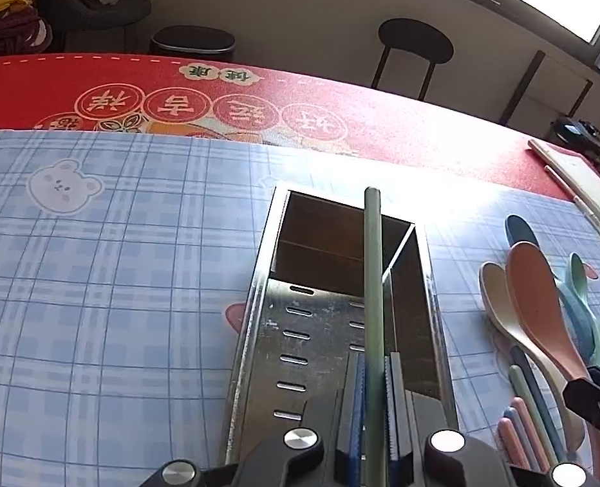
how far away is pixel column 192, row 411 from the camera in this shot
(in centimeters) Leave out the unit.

16.9

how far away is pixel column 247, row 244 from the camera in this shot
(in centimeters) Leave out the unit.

25.5

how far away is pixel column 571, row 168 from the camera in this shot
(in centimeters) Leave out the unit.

55.0

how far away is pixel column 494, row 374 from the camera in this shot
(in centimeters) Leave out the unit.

21.9

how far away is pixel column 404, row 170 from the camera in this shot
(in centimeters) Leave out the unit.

37.8

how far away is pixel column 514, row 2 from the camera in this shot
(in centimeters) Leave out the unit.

115.3

